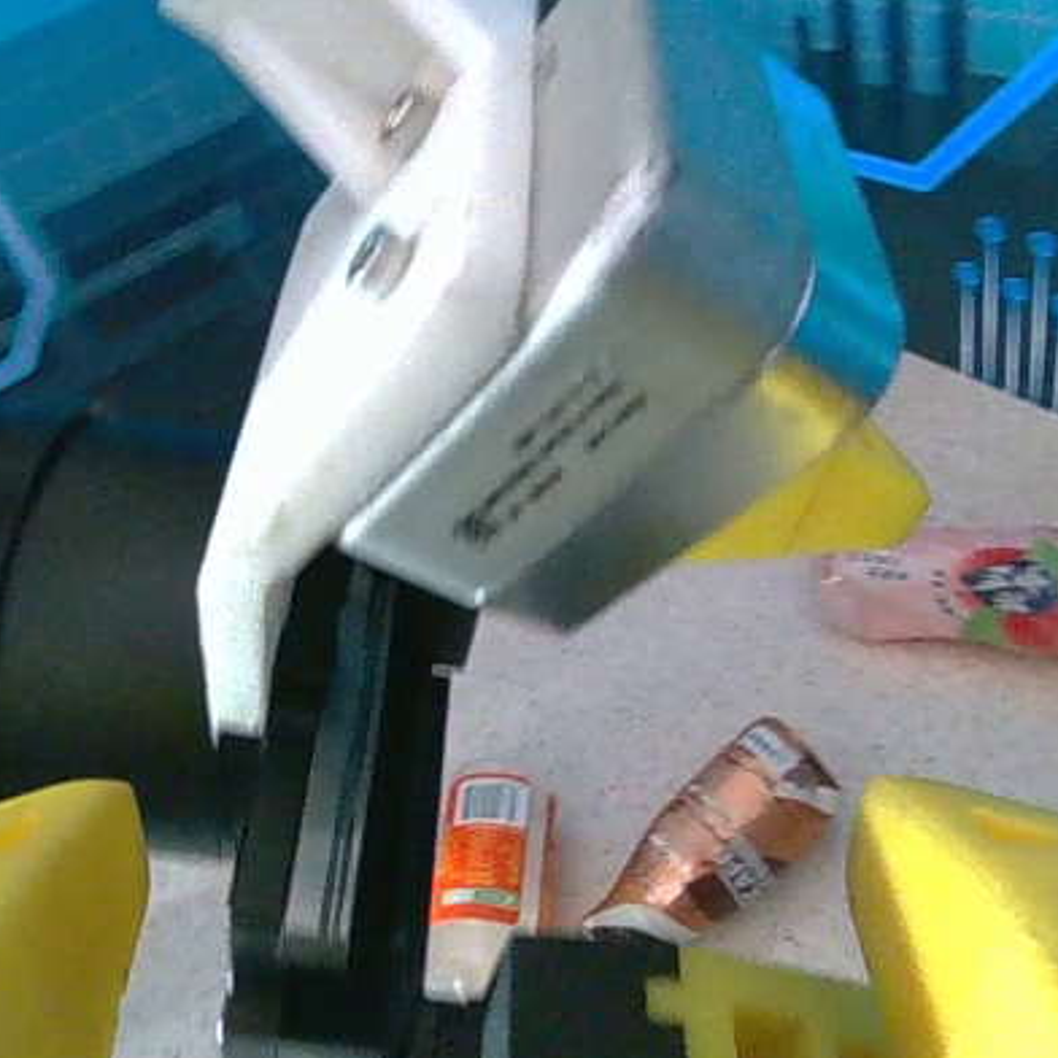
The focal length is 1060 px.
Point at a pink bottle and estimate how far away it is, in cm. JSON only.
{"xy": [1016, 595], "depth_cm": 54.7}
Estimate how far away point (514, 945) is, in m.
0.10
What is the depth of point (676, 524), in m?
0.08
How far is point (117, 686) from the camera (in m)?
0.12
